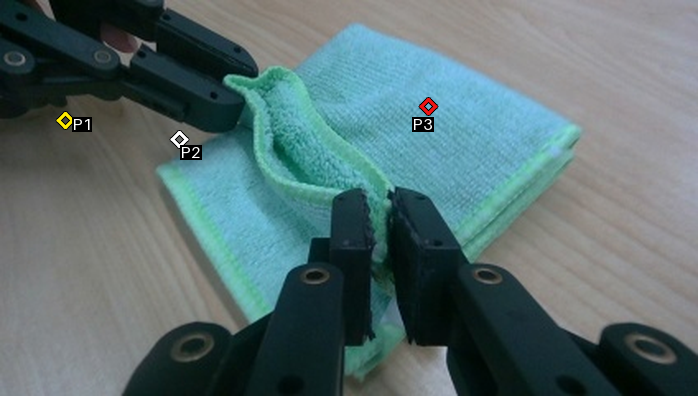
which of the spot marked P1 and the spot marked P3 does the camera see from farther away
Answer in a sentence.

Seen from the camera, of the spot marked P1 and the spot marked P3 the further one is the spot marked P1.

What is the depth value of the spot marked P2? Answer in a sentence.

Relative to the camera, the spot marked P2 sits at a depth of 7.2 inches.

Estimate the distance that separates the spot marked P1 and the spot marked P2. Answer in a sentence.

The estimated distance from the spot marked P2 to the spot marked P1 is 3.0 inches.

